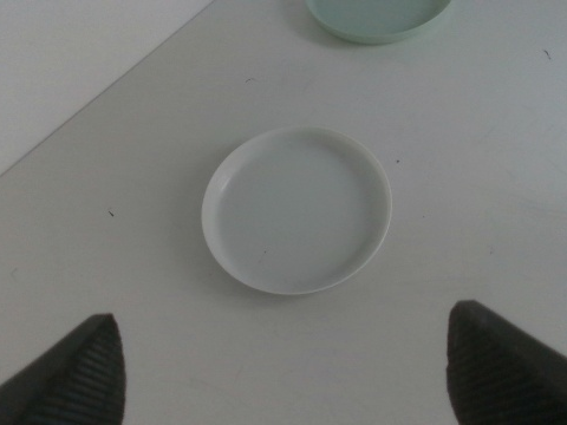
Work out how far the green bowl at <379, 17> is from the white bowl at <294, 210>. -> 11.8 in.
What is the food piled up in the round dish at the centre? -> There's no food; it's empty.
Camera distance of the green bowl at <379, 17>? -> 26.8 in.
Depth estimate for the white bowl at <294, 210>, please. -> 21.6 in.
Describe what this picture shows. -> A shallow round white dish sits on a pale, speckled surface, with part of a light green dish at the top edge and two dark gripper fingers at the bottom corners.
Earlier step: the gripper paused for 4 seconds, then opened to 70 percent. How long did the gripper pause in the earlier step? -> 4 seconds
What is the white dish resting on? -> The white dish is resting on a pale, flat surface.
